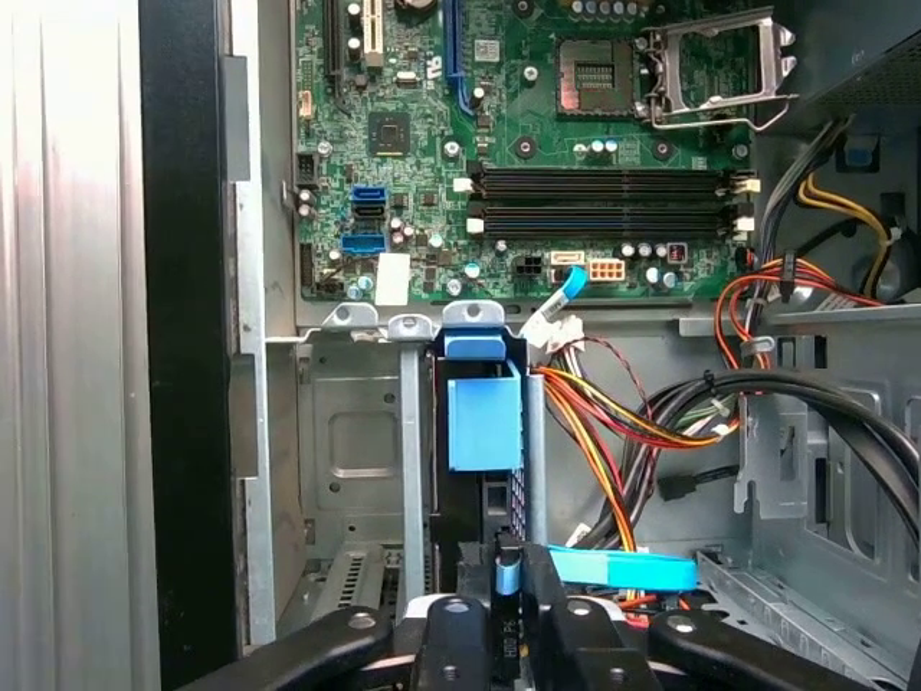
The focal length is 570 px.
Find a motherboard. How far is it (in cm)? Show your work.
Location: (484, 154)
Opposite edges: (297, 151), (749, 151)
Apparent span = 749 - 297 = 452 px
Real span ≈ 24.1 cm
Distance = focal length × real span / apparent span = 570 × 24.1 / 452 = 30.4 cm
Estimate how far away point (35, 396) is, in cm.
30.5
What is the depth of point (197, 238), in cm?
13.9
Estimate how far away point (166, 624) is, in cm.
13.9
